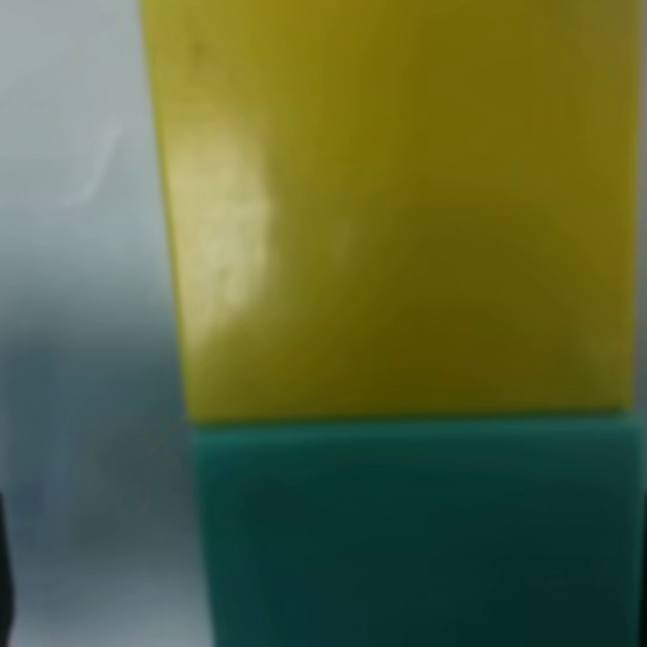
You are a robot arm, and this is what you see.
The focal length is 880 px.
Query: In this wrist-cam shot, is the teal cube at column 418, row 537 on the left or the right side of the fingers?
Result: right
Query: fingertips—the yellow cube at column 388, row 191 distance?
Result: around 5.5 centimetres
